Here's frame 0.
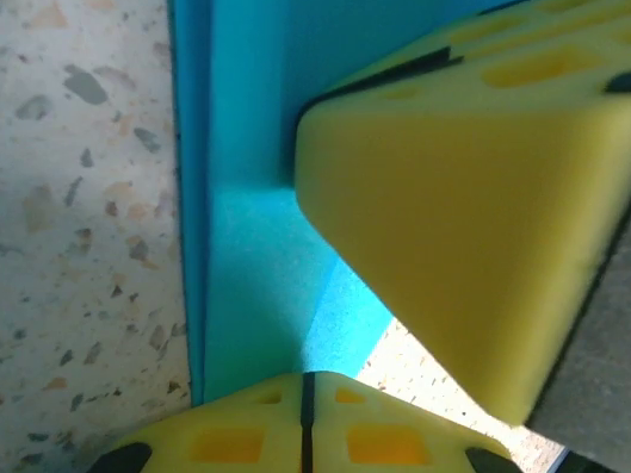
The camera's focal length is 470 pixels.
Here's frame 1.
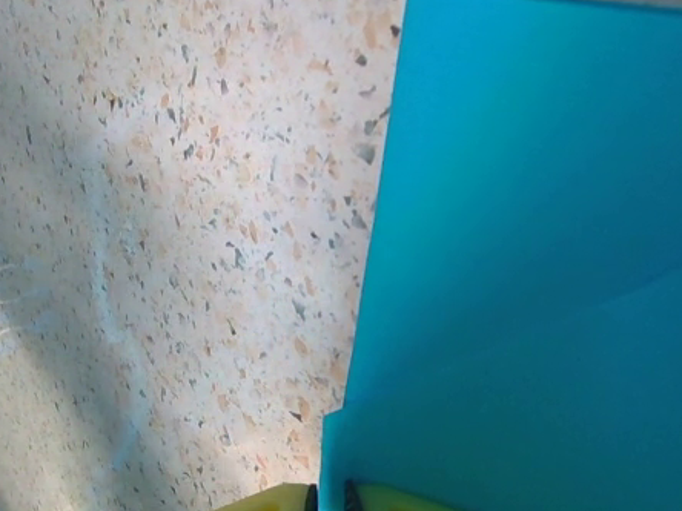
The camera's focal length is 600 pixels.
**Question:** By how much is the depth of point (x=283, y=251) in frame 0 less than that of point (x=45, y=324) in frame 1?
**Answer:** 13.2 centimeters.

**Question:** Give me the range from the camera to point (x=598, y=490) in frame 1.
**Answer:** Approximately 6.1 centimeters.

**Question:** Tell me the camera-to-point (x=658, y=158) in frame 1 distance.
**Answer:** Approximately 5.1 centimeters.

